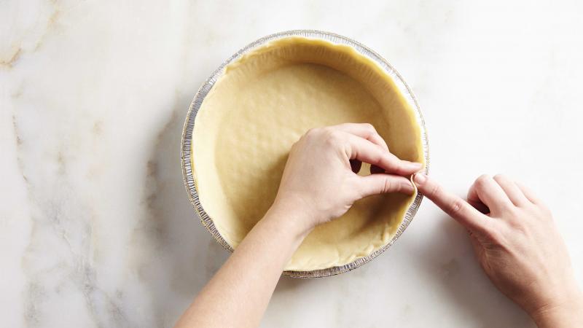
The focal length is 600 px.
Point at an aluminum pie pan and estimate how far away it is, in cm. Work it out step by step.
Pixel: (215, 78)
Edges: (182, 148), (425, 135)
Apparent size = sqrt((425 - 182)**2 + (148 - 135)**2) = 243 px
Physical size ~ 24.3 cm
Depth = focal length * physical size / apparent size = 600 * 24.3 / 243 = 60.0 cm
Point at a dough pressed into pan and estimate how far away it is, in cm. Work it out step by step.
Pixel: (277, 122)
Edges: (213, 87), (406, 210)
Apparent size = sqrt((406 - 213)**2 + (210 - 87)**2) = 229 px
Physical size ~ 22.2 cm
Depth = focal length * physical size / apparent size = 600 * 22.2 / 229 = 58.2 cm
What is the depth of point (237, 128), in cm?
58.8
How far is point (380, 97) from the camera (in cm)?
58.3
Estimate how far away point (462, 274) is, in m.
0.64
